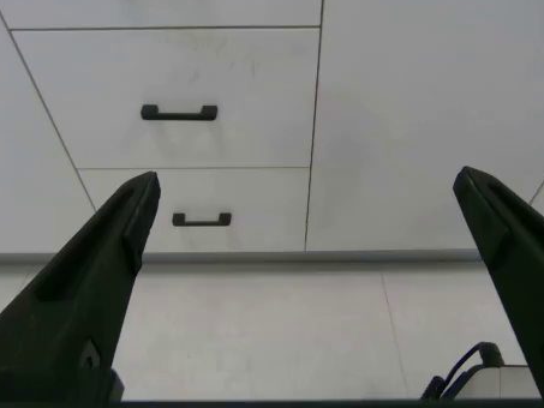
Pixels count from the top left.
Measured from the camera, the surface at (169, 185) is 0.641m away.
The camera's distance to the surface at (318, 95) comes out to 0.531m.
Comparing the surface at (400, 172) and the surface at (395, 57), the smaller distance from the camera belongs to the surface at (395, 57).
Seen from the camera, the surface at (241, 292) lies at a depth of 0.810m.
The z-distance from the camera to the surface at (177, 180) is 0.631m.
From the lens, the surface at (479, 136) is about 0.578m away.
